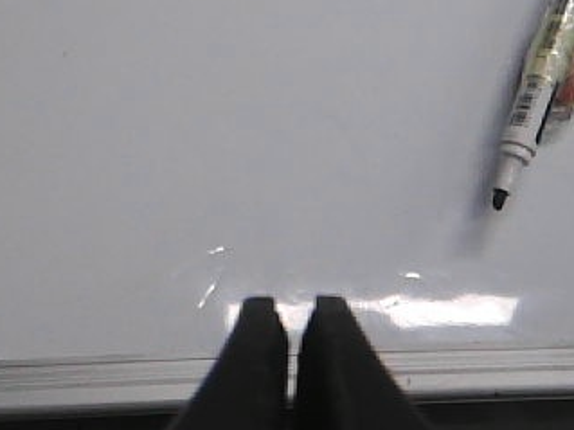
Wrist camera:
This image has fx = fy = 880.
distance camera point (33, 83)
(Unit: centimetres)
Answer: 35.1 centimetres
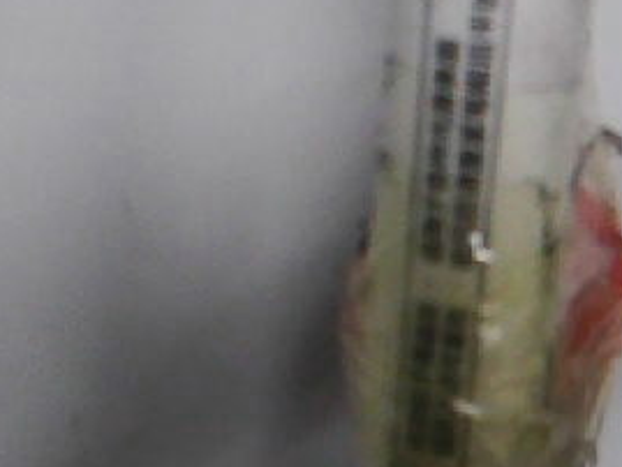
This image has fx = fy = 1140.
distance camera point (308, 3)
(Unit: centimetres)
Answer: 11.5 centimetres
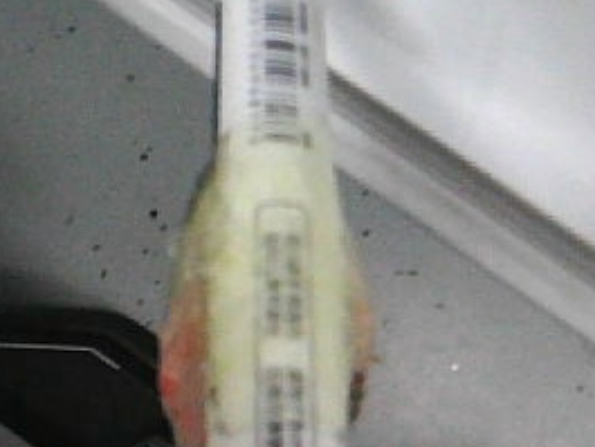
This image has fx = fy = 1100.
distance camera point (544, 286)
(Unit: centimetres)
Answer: 19.3 centimetres
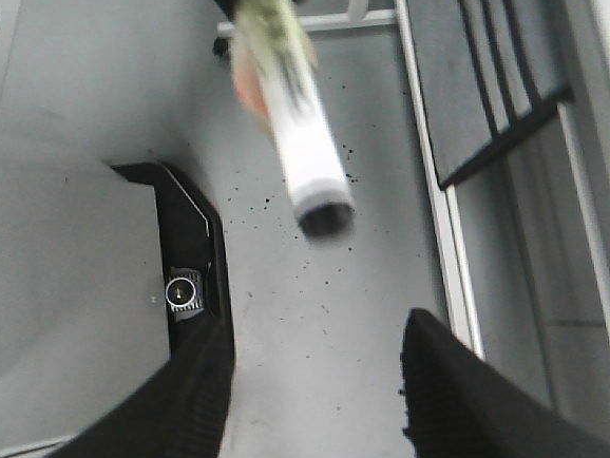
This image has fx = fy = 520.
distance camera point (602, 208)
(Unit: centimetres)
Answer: 34.3 centimetres
